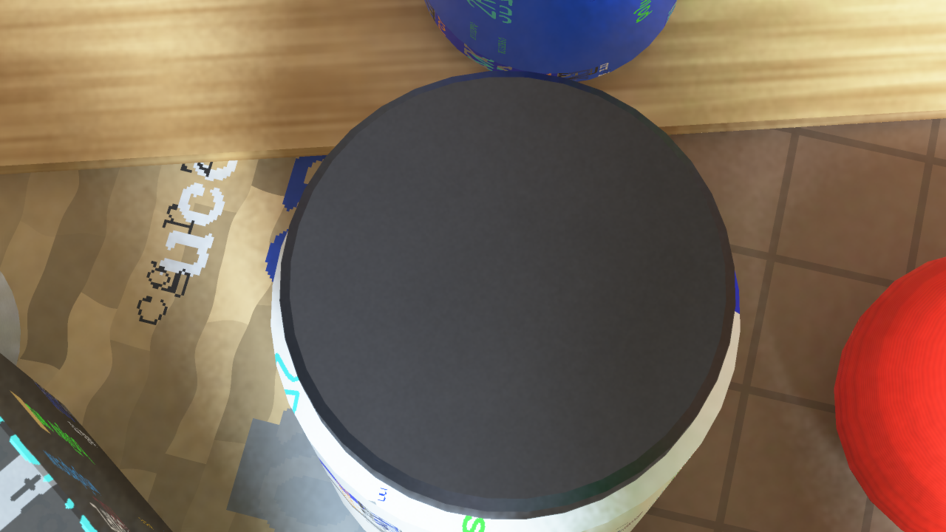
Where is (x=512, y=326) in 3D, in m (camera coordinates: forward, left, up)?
(0.305, -0.007, -0.011)

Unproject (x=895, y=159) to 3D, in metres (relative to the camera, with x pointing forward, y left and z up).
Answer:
(0.440, -0.108, 0.027)

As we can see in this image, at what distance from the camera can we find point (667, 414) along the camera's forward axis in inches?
11.83

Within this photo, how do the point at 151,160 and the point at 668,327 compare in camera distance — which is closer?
the point at 668,327

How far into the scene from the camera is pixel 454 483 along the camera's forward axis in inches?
11.70

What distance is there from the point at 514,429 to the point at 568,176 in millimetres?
47

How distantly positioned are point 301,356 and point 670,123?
16.1 cm

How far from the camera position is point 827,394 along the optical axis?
0.42 meters

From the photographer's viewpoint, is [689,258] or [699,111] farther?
[699,111]

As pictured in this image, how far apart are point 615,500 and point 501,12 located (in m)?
0.13

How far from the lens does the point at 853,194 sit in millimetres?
438

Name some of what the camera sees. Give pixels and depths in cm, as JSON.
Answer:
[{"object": "jar", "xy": [505, 309], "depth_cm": 30.5}]

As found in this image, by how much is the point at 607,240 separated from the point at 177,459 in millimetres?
153

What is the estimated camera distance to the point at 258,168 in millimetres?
437

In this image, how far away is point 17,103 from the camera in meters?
0.43

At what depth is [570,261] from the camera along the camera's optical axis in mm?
308

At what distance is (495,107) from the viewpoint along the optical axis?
0.32 m
